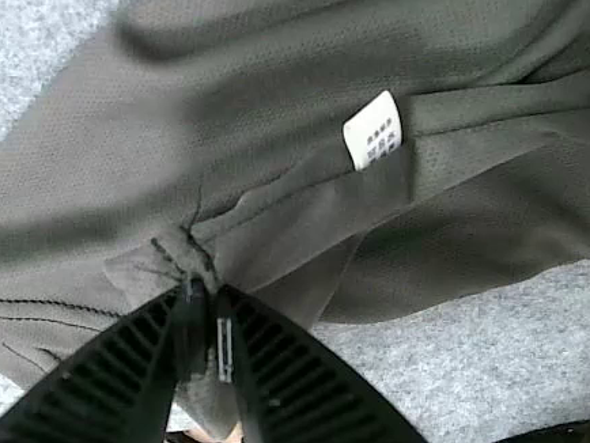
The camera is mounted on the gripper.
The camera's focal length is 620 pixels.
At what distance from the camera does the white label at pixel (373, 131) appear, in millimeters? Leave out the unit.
169
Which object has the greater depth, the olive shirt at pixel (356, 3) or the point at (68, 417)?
olive shirt at pixel (356, 3)
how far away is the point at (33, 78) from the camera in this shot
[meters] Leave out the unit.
0.172
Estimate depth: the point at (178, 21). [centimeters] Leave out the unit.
16.0
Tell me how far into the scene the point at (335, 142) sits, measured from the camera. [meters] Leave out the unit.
0.172
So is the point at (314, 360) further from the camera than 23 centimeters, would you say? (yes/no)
no
